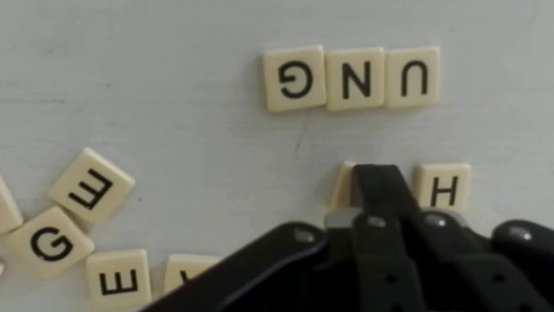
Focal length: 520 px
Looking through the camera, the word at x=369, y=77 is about 16.3 cm away.
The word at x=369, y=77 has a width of 1.8 cm.
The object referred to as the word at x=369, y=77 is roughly 5.6 cm long.
